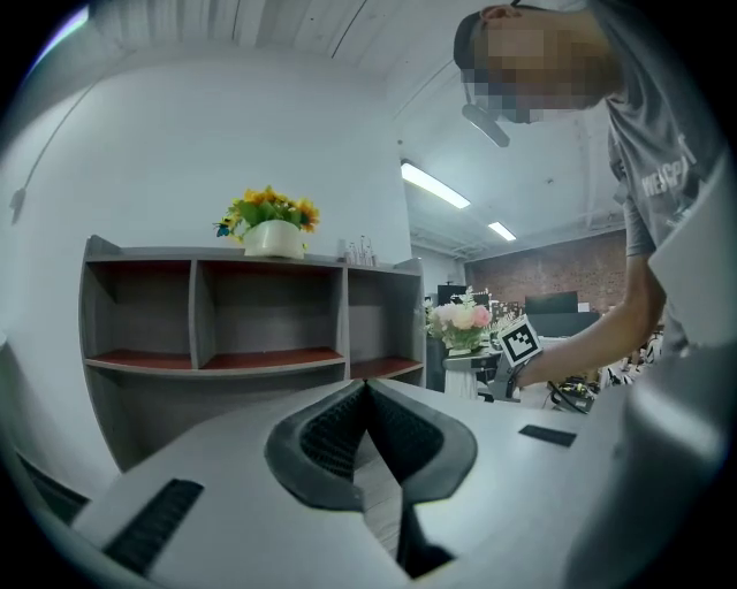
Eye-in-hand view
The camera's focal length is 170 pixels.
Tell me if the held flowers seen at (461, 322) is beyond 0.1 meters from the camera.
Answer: yes
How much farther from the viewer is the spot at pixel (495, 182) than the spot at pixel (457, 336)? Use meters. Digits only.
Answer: 1.57
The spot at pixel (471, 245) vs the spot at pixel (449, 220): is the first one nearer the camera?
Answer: no
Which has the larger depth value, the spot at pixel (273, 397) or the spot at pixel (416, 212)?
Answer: spot at pixel (416, 212)
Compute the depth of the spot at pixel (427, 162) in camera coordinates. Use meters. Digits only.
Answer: 1.72
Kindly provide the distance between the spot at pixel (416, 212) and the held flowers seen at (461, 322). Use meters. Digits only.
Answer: 3.05
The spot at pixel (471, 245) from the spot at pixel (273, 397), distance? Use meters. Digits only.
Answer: 4.96
